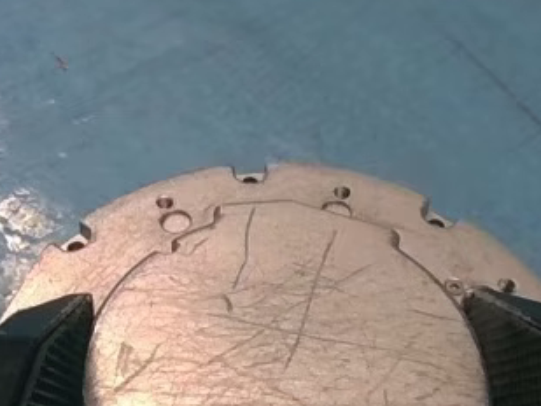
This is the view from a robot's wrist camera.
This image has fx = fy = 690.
Input: So how far away from us is point (426, 356) in this picture in centimetres? Just the number.
Output: 9.6
Input: What's the length of the vector from point (165, 130) to point (116, 377) in centimetres? Just the number.
Output: 11.6
Input: Compute the norm of the vector from point (426, 356) to point (21, 300). Report lengths in centimetres. Just the number.
Output: 6.3
Input: Nearer to camera: point (21, 300), or point (205, 49)?
Output: point (21, 300)
Input: I'd like the distance from the camera to point (330, 98). Report lengths in centimetres. Just the number.
Output: 20.9
